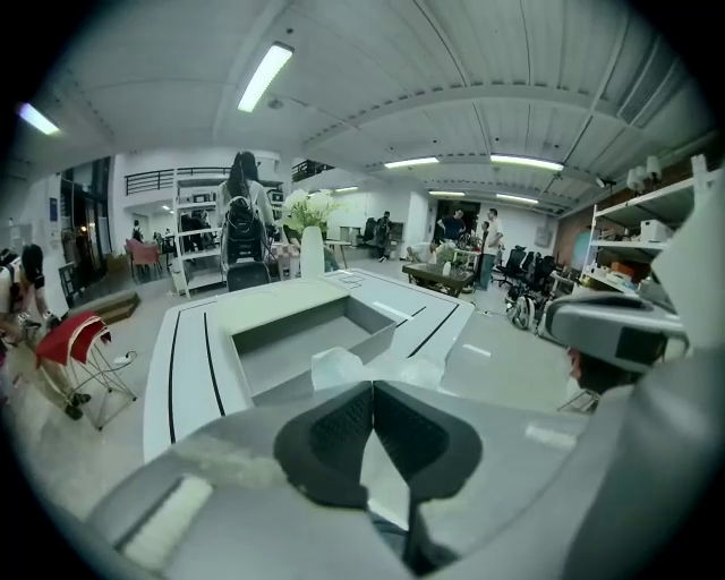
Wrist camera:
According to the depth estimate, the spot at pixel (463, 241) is 134.5 inches from the camera.
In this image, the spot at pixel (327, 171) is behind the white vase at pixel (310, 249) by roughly 145.3 inches.
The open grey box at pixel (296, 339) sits 11.8 inches from the camera.
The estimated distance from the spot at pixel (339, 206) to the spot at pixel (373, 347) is 15.1 inches.
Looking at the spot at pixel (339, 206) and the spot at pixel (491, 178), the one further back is the spot at pixel (491, 178).
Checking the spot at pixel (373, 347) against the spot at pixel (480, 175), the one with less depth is the spot at pixel (373, 347).
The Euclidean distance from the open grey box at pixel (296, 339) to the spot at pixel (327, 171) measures 209.2 inches.
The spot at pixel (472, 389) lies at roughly 41.8 inches from the camera.
